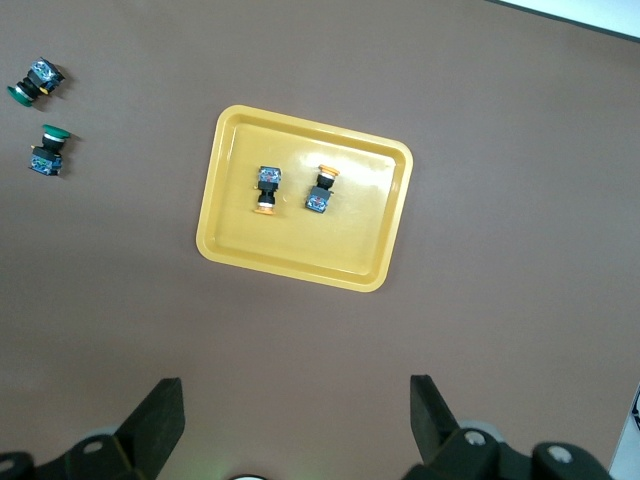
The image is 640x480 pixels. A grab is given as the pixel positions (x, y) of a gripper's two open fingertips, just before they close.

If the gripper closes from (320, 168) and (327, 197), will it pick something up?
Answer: No

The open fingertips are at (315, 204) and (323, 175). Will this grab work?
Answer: No

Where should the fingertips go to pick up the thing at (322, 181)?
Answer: [[308, 183], [336, 195]]

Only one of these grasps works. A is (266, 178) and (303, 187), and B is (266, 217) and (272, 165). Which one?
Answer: B

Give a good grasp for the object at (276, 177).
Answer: [[255, 190], [284, 191]]

